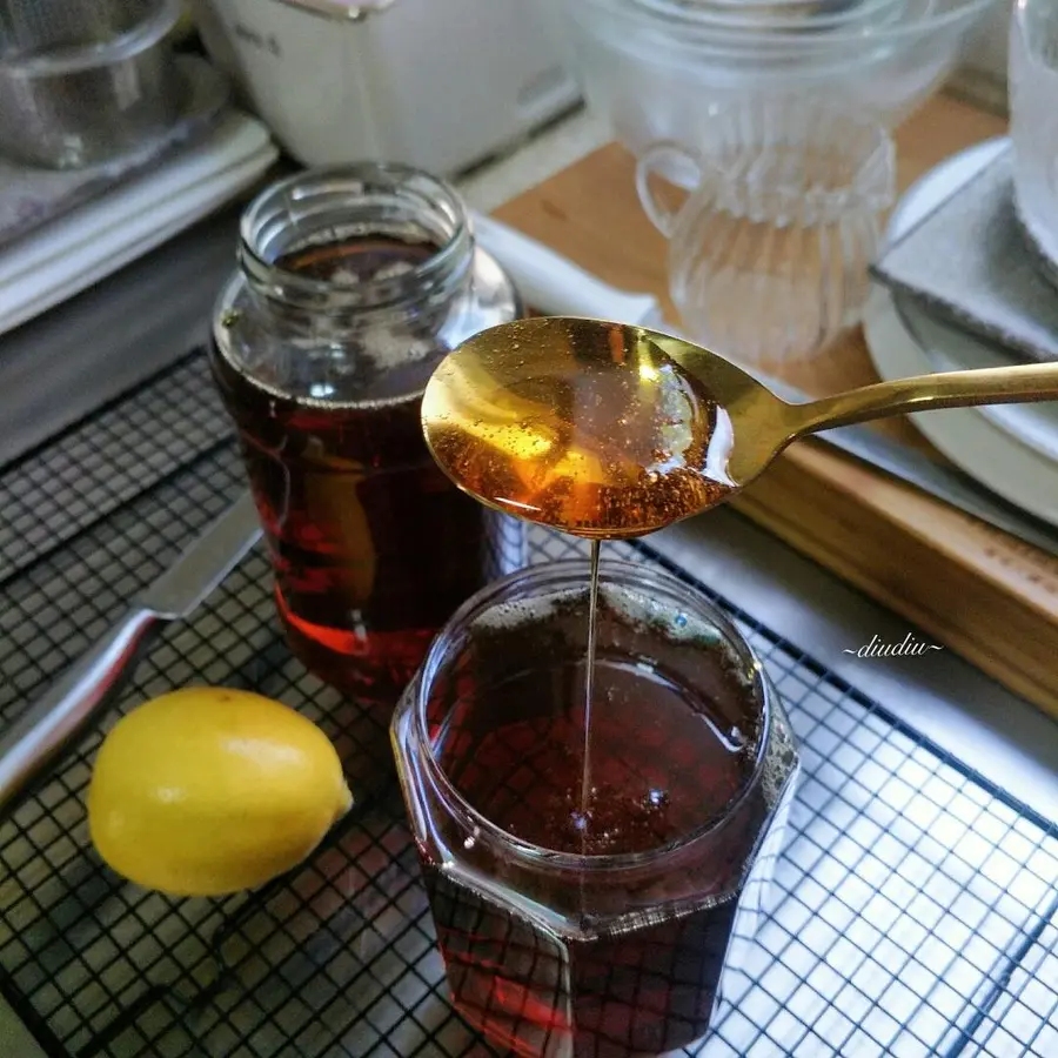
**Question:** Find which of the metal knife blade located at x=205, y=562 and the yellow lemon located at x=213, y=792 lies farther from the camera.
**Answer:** the metal knife blade

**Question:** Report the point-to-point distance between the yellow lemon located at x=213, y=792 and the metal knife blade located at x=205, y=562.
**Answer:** approx. 4.0 in

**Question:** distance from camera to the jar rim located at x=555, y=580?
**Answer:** approx. 17.7 in

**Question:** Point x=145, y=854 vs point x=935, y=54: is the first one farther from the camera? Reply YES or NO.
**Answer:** NO

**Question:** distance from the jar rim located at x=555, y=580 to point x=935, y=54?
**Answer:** approx. 8.3 in

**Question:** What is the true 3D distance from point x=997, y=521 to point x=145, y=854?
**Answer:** approx. 9.8 in

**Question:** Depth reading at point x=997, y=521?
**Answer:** approx. 19.4 in

